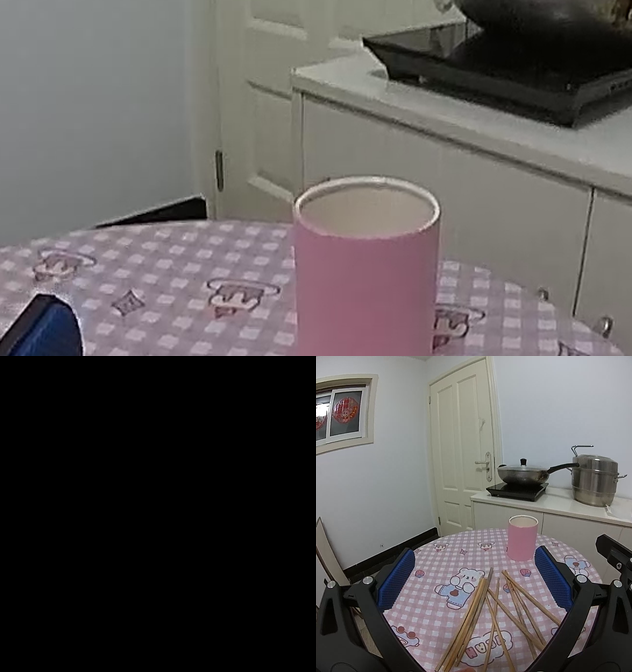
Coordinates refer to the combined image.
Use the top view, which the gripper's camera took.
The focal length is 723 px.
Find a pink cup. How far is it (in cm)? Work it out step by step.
Position in the image: (368, 285)
Edges: (295, 288), (437, 292)
Size in the image = sqrt((437 - 295)^2 + (292 - 288)^2) = 142 px
Actual size ≈ 7.8 cm
Distance from the camera = focal length * actual size / size in the image = 723 * 7.8 / 142 = 39.7 cm
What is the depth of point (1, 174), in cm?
164.4
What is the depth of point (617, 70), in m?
0.705
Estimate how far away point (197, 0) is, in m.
1.901
